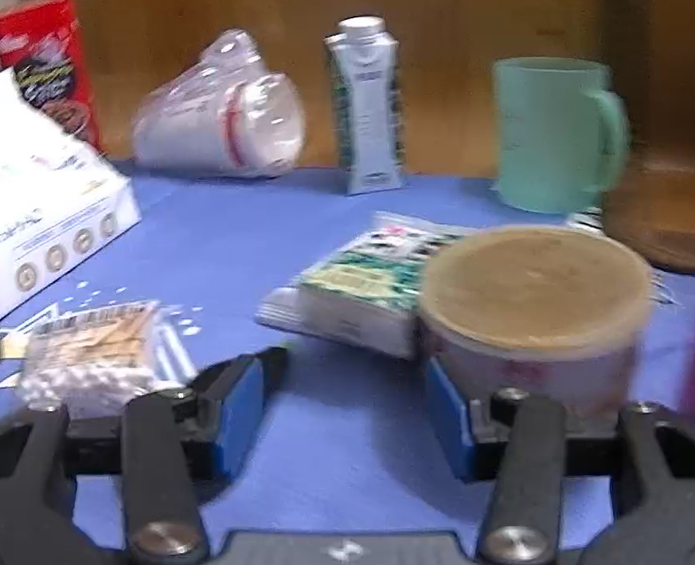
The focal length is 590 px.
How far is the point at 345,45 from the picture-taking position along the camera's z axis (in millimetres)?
398

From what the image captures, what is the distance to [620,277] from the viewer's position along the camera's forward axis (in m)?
0.191

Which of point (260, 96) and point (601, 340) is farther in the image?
point (260, 96)

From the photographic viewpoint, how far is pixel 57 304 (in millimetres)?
327

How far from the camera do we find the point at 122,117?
2.106 feet

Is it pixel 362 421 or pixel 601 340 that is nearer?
pixel 601 340

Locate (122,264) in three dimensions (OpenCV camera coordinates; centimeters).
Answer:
(-14.4, -1.0, 36.5)

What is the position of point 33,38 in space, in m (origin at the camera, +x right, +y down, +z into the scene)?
(-0.301, -0.227, 0.478)

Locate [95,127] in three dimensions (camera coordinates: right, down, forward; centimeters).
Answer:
(-25.9, -15.4, 55.6)

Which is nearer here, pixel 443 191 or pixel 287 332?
pixel 287 332

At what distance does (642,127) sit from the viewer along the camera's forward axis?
402 millimetres

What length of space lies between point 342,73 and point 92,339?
25.9 cm

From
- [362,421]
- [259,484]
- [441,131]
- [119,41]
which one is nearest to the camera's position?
[259,484]

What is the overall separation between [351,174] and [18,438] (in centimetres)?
37.6

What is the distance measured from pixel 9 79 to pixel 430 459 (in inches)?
15.48

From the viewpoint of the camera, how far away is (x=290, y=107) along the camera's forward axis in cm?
50.4

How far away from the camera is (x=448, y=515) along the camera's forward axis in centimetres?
17.8

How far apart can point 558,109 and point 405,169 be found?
163 millimetres

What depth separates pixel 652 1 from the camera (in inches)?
14.01

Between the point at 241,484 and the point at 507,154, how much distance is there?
0.289 metres

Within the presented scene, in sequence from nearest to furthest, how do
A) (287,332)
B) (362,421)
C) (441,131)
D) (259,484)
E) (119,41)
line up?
(259,484) < (362,421) < (287,332) < (441,131) < (119,41)

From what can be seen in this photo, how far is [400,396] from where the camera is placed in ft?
0.764

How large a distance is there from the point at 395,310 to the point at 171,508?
0.159 meters
